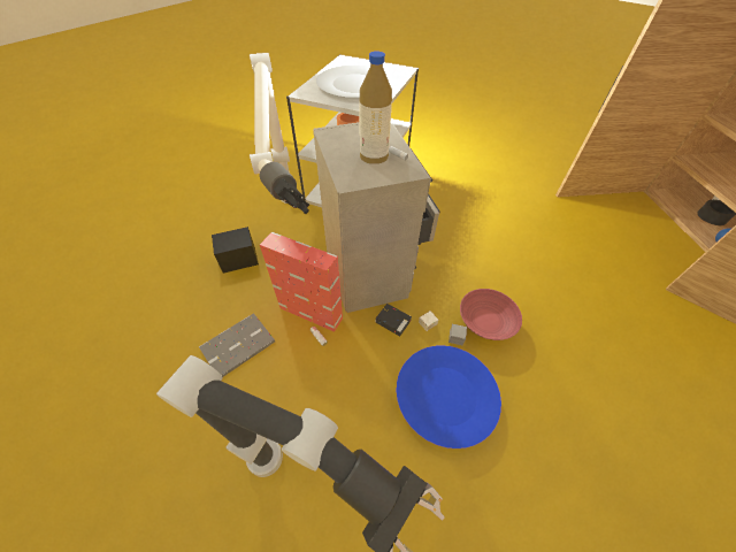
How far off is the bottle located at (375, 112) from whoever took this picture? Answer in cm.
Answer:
The depth is 70.6 cm.
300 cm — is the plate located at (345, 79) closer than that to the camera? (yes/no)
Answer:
Yes
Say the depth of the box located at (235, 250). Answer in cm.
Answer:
I'd say 111.3 cm.
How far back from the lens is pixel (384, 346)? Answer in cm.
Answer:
It's roughly 100.5 cm from the lens.
